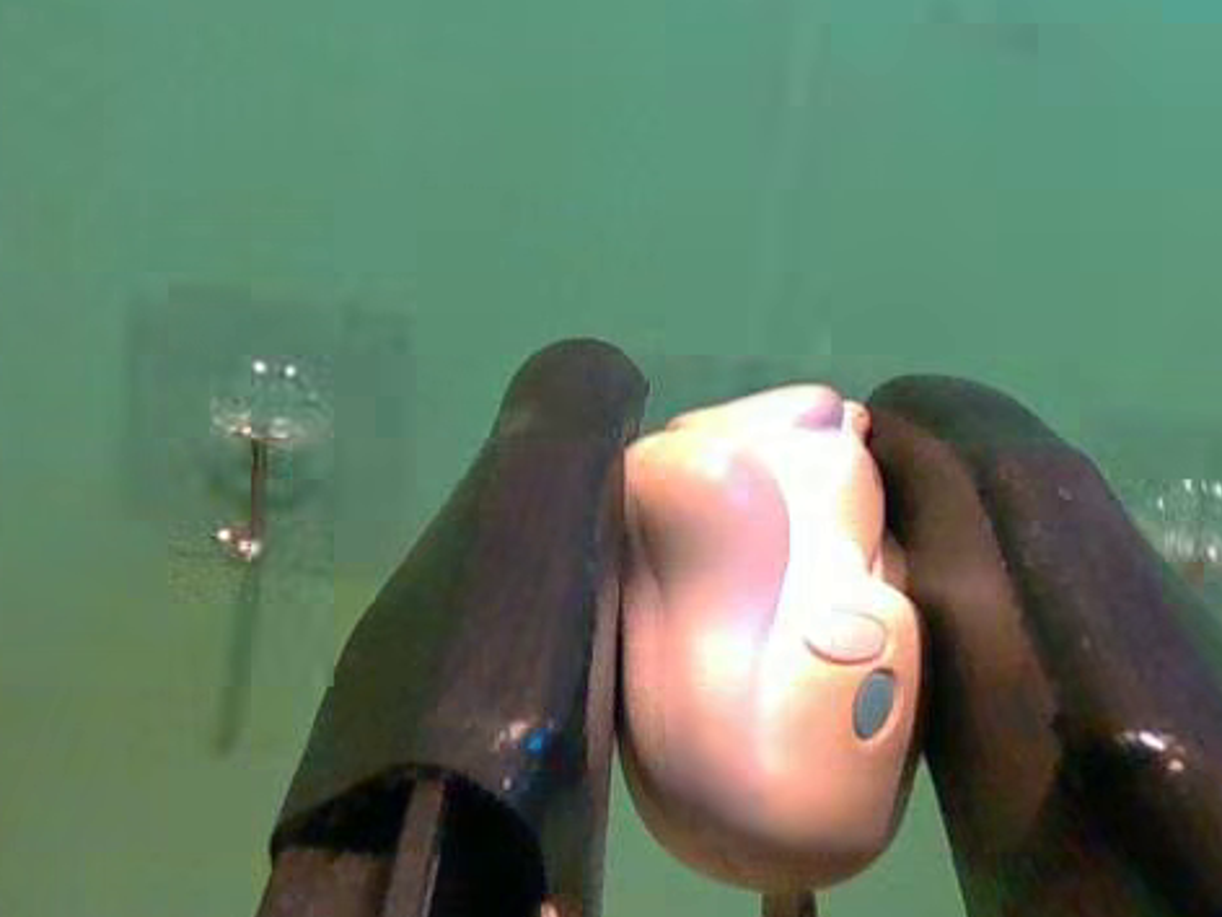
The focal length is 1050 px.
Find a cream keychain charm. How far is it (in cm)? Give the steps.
Pixel: (772, 622)
Endpoints: (625, 660), (917, 660)
Apparent size = 917 - 625 = 292 px
True size: about 2.0 cm
Depth = focal length * true size / apparent size = 1050 * 2.0 / 292 = 7.2 cm
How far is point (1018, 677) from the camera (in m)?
0.061
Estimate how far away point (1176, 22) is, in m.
0.170
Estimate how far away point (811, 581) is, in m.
0.073
